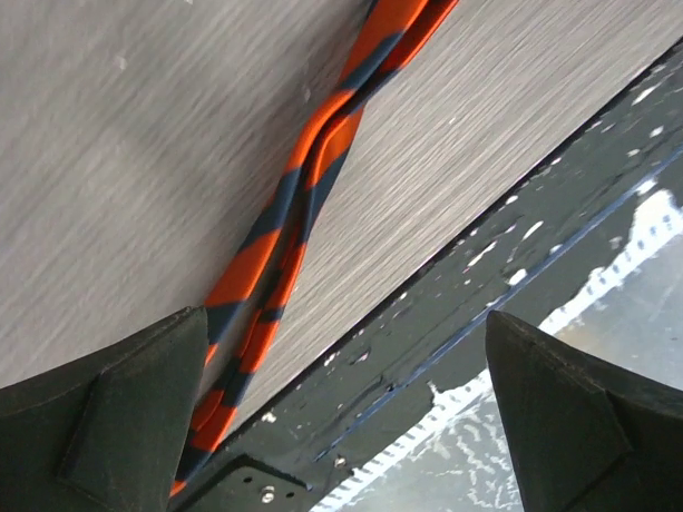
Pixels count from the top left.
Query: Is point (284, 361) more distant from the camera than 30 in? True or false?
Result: False
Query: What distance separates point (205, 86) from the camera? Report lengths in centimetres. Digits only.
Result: 19.0
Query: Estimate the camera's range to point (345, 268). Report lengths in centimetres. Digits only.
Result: 25.8
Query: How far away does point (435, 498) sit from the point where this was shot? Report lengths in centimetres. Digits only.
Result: 41.3
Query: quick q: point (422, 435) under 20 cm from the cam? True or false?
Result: False
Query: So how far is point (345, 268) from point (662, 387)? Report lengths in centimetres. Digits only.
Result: 18.3
